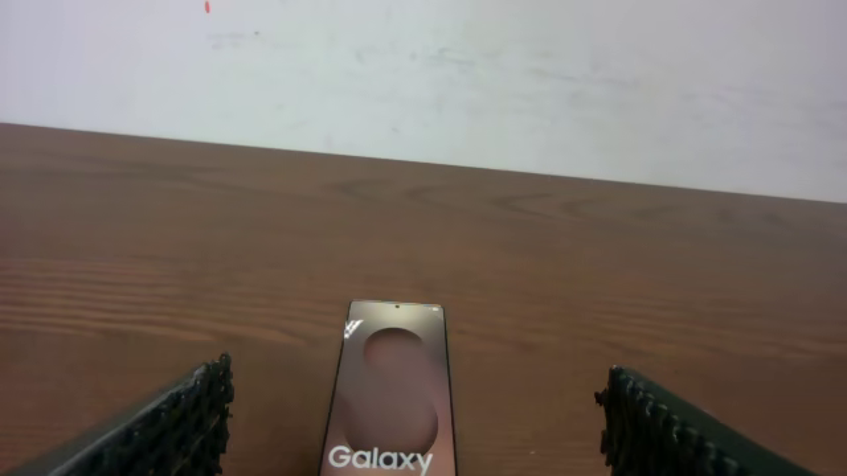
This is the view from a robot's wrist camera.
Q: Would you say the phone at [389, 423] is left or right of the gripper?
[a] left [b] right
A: a
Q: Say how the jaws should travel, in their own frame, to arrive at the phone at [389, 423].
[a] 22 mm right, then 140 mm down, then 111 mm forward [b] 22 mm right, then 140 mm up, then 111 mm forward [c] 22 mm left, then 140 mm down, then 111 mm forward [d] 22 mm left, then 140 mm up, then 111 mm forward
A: c
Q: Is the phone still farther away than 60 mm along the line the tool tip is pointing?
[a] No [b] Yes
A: b
